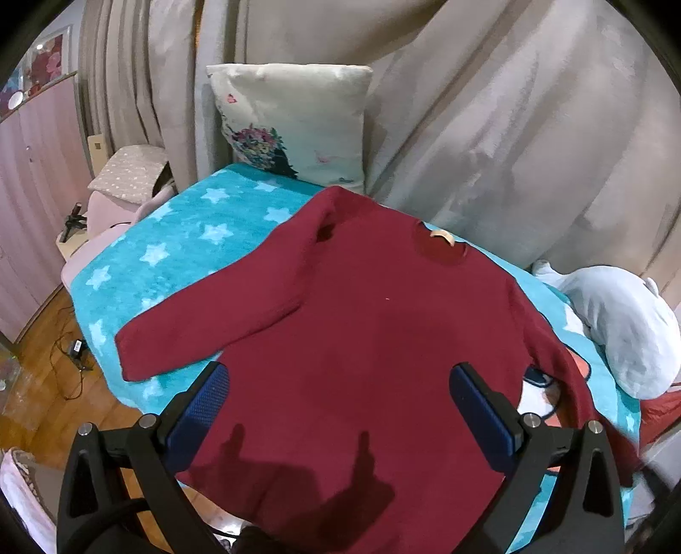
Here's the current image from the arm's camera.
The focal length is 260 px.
### At what distance from the camera does the spot at pixel (x=365, y=246) appear (mm)? Tell me briefly.
It's roughly 392 mm from the lens.

### Find the depth of the spot at pixel (x=304, y=370). Give it in mm. Tell me briefly.
Maybe 259 mm.

### camera distance: the spot at pixel (x=417, y=80) less than the spot at pixel (x=298, y=140)?
yes

